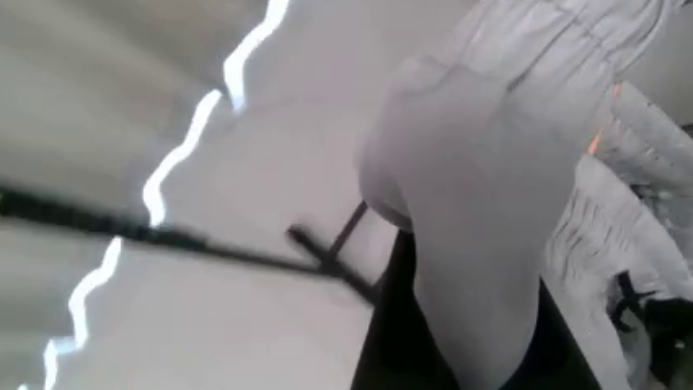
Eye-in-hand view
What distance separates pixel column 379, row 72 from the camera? I'd say 1.30 m.
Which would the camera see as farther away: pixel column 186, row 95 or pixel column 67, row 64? Pixel column 186, row 95, it's more distant.
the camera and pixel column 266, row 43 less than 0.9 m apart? no
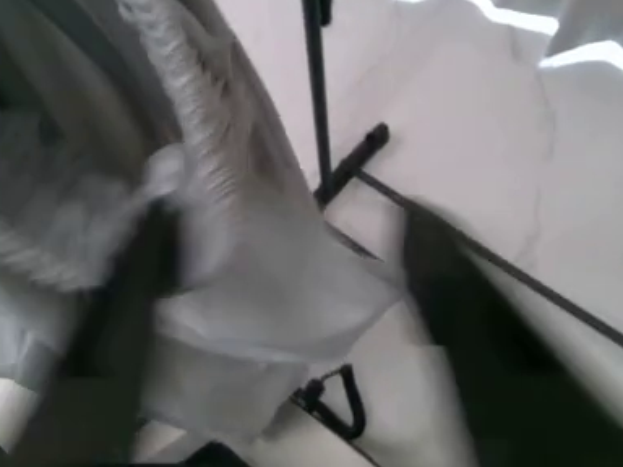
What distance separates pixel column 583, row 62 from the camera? I'd say 1.25 m.
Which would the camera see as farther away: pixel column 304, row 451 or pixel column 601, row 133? Pixel column 601, row 133, it's more distant.
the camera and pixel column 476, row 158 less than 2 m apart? yes
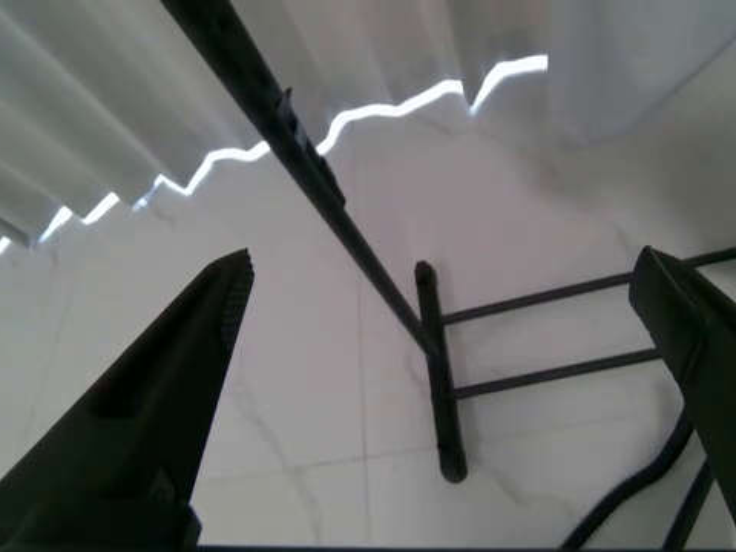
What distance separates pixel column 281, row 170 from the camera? I'd say 1.27 m.
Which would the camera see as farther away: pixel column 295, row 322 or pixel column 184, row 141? Pixel column 184, row 141, it's more distant.
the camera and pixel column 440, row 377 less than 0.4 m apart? no
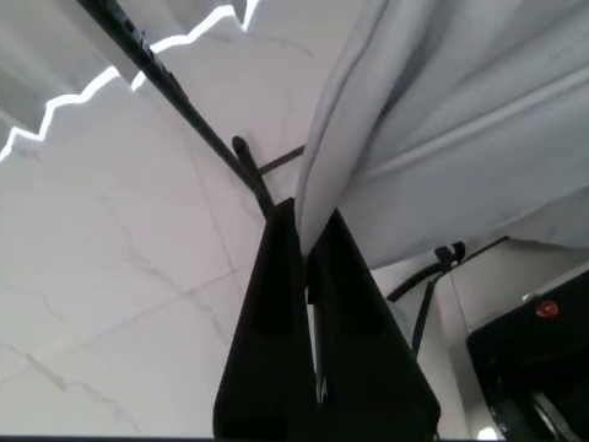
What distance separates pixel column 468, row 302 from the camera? I'd say 0.66 m.
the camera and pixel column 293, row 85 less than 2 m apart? yes
